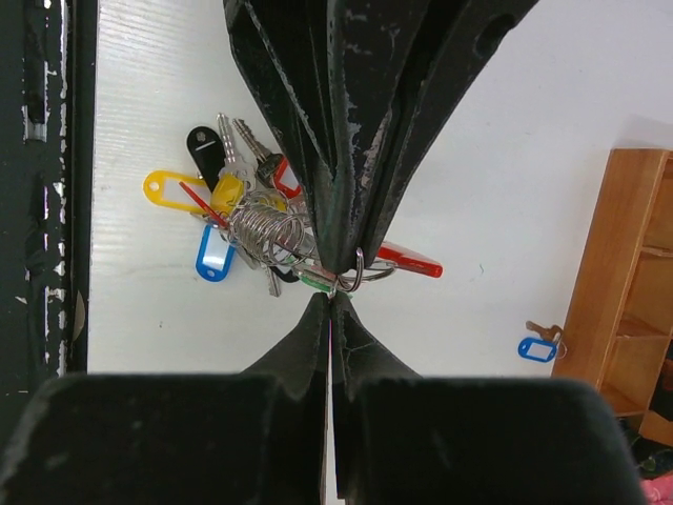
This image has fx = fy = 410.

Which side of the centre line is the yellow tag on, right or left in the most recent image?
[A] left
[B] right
[A]
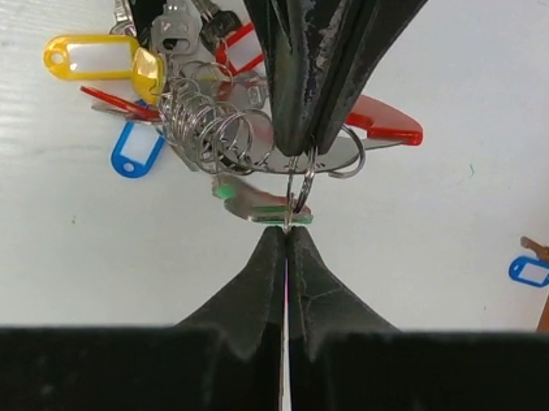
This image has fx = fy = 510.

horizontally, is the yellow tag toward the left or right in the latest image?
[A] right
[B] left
[B]
